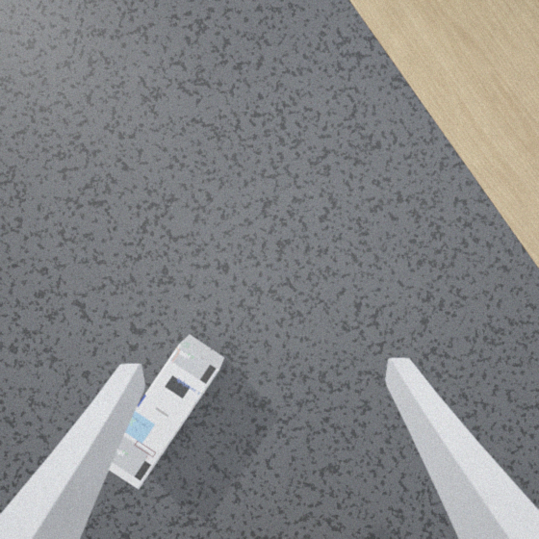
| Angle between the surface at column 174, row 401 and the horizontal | 0° |
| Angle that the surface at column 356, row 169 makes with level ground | 0° |
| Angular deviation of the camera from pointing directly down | 1° |
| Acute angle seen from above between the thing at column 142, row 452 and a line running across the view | 56° |
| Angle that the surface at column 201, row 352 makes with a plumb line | 1° |
